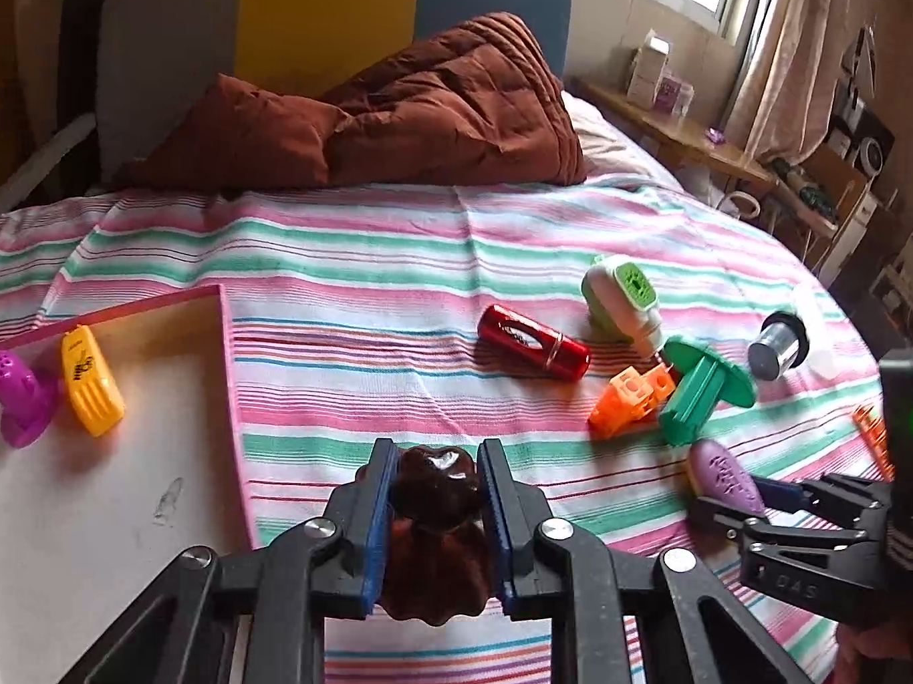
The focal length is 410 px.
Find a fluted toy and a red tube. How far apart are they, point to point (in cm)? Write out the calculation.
Fluted toy: at (436, 532), depth ≈ 10.2 cm
Red tube: at (533, 342), depth ≈ 24.2 cm
Gap across the image ≈ 7.7 cm
Depth gap = 24.2 − 10.2 = 14.0 cm
Total distance = √(gap across the image² + depth gap²) = √(7.7² + 14.0²) = 16.0 cm
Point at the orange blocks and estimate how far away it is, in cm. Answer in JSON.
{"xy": [630, 402], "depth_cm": 19.7}
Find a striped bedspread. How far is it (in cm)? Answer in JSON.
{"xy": [379, 275], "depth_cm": 28.5}
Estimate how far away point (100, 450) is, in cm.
15.6
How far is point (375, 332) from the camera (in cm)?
24.6
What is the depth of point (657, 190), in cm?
49.1
